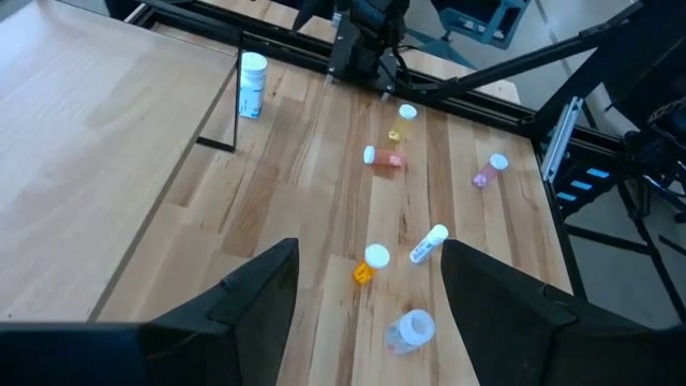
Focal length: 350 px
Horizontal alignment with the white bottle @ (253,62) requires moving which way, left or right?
Left
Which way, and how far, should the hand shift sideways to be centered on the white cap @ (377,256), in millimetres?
24 millimetres to the right
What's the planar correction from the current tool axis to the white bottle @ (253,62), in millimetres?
136 millimetres to the left, then 65 millimetres up
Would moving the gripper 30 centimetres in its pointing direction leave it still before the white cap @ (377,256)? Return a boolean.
False
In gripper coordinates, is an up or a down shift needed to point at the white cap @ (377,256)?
Down
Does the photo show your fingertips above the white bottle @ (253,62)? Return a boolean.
False
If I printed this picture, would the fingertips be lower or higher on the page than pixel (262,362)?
Higher
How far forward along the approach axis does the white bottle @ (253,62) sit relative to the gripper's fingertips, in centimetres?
40.5 centimetres
